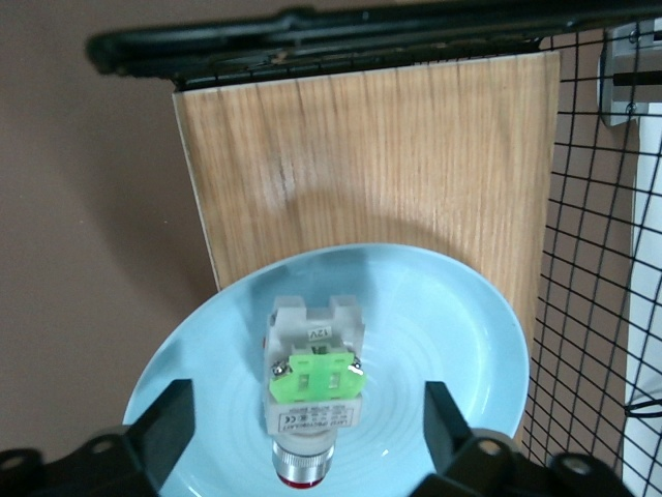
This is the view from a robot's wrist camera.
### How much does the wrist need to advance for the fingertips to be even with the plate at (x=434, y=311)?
21 millimeters

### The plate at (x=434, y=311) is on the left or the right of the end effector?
right

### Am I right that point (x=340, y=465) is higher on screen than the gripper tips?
no

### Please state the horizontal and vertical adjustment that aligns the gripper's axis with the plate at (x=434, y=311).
right 56 millimeters; up 34 millimeters

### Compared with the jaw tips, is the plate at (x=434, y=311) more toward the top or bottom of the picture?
top

